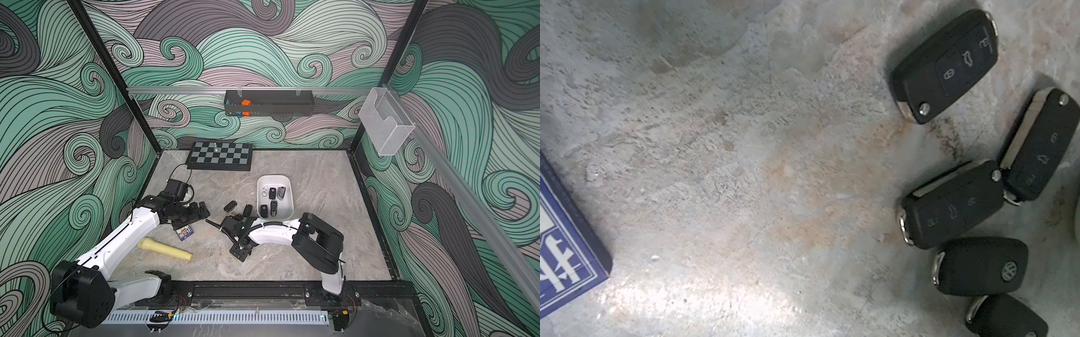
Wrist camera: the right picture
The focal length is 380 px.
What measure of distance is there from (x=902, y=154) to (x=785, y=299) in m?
0.101

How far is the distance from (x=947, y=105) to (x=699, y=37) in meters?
0.130

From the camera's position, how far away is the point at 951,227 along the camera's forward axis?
0.225m

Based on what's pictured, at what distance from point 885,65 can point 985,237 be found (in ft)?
0.393

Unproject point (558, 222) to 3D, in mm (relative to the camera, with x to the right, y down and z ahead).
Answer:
(-99, 20, 140)

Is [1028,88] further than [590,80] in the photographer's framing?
Yes

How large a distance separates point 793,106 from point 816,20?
0.134 feet

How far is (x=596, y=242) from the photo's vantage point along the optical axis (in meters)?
0.157

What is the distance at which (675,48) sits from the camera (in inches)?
6.46

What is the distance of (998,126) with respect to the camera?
246 mm

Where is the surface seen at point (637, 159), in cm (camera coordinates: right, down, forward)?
(-7.9, -0.3, 16.6)

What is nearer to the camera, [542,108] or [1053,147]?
[542,108]

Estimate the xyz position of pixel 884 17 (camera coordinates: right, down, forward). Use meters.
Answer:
(0.037, -0.073, 0.202)

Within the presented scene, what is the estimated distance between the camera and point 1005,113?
0.810 feet

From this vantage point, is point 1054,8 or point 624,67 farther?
point 1054,8

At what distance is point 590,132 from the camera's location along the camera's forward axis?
6.14 inches

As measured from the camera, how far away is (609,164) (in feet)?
0.529

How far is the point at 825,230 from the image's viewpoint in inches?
8.33

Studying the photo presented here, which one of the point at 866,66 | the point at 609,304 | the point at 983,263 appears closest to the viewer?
the point at 609,304

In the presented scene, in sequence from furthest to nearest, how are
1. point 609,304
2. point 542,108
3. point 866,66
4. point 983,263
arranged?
point 983,263 → point 866,66 → point 609,304 → point 542,108

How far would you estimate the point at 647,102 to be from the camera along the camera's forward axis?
163 millimetres

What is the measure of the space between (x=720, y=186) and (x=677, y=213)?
0.93 inches

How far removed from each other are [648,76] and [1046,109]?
22.4cm
